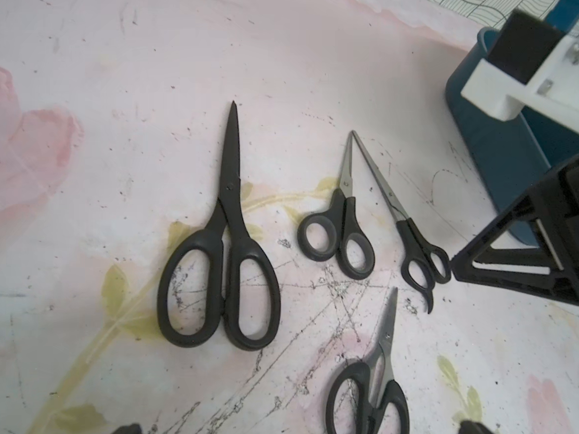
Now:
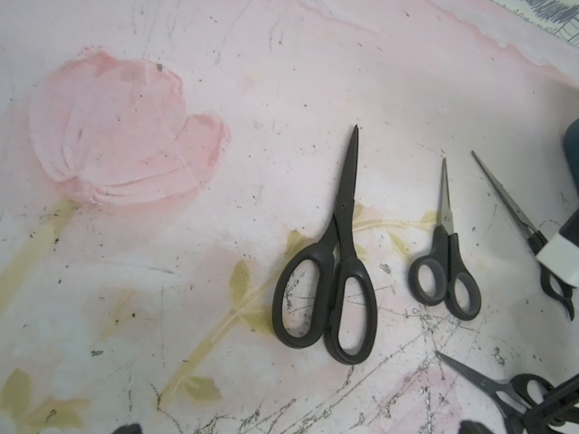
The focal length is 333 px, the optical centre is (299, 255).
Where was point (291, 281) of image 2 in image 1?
[178, 276]
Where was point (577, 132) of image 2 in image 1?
[454, 85]
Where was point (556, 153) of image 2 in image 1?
[440, 107]
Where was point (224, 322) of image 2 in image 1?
[100, 338]
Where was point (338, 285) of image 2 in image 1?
[232, 270]
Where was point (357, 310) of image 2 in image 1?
[259, 292]
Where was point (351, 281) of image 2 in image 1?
[247, 263]
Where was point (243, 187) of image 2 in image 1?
[106, 185]
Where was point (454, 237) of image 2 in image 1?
[351, 200]
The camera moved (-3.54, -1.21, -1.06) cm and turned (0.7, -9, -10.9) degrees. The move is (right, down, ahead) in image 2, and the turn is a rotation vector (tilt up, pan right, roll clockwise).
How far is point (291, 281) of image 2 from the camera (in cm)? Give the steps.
Same point in image 1: (178, 276)
Lens distortion: small
With the camera's turn undone = (178, 276) rotated by (-0.7, 9, 10.9) degrees = (232, 262)
Disparity in x = 232 - 291 = -59 px
Pixels from centre = 232 - 299 = -67 px
Depth = (focal length * move right - pixels from centre * move ahead) / disparity = (333 * (-3.54) - (-67) * (-1.06)) / (-59) = (-1178.82 - 71.02) / (-59) = -1249.84 / (-59) = 21.2 cm
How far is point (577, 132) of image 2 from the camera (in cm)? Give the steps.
Same point in image 1: (454, 85)
Lens distortion: small, but non-square pixels can throw off triangulation
Depth by eye ~ 36.6 cm
